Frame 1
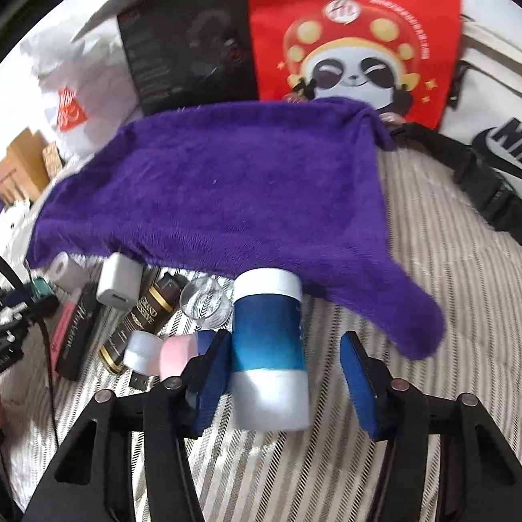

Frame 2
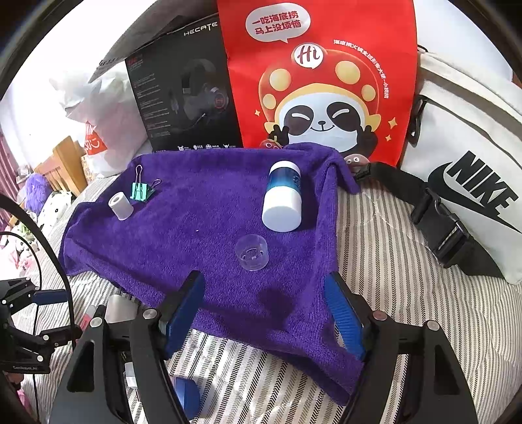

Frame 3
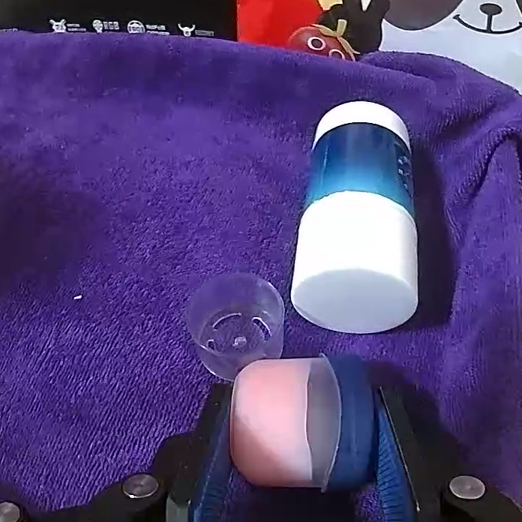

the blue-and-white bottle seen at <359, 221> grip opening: 33 millimeters
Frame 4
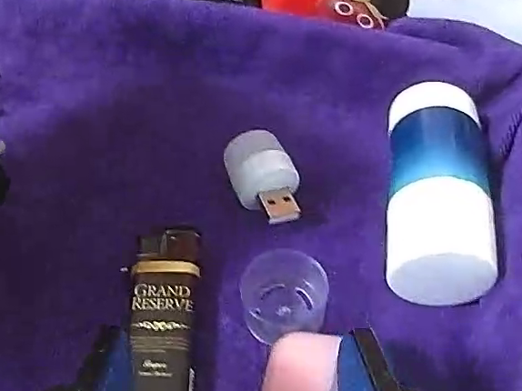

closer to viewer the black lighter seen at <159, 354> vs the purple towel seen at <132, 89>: the black lighter
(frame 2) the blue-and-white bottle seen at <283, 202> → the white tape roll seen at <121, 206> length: 223 millimeters
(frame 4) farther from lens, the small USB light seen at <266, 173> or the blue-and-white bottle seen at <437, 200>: the small USB light
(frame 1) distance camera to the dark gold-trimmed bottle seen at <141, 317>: 134 millimeters
